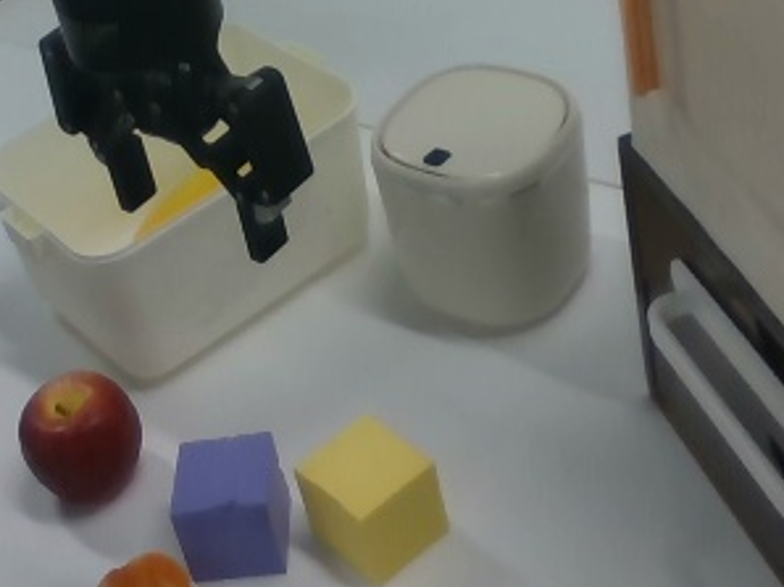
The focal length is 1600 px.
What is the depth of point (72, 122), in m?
0.81
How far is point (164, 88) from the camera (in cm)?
73.6
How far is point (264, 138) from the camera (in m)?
0.71
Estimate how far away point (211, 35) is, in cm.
72.0
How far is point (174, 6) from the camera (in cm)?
70.0
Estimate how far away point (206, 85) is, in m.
0.72
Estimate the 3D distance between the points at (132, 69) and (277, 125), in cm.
7.0
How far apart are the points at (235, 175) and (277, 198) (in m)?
0.03
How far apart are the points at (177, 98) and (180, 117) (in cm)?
0.9
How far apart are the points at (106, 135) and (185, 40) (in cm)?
9.6
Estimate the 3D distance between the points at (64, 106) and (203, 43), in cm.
11.8
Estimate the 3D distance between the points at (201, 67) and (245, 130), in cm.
3.6
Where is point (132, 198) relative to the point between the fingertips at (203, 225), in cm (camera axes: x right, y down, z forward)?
-3.7, -1.2, 2.1
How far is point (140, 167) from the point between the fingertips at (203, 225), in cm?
4.8
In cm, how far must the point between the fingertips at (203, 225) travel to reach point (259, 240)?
5.1
